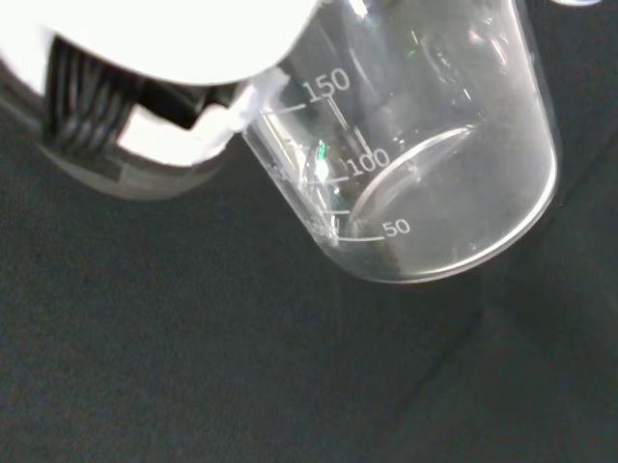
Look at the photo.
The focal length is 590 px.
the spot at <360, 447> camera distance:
32.3 cm
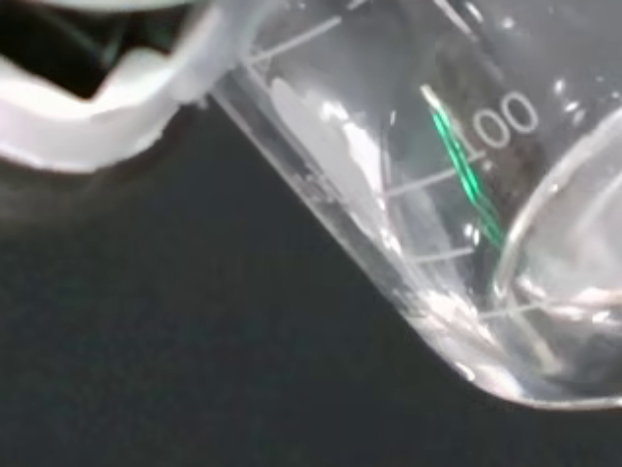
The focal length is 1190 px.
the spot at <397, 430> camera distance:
23.8 cm
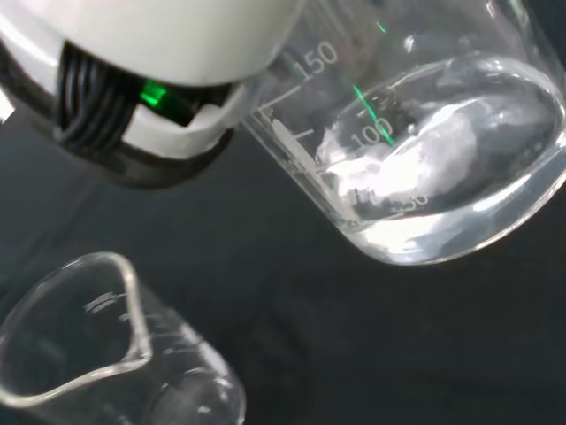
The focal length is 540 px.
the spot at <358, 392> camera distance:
25.7 cm
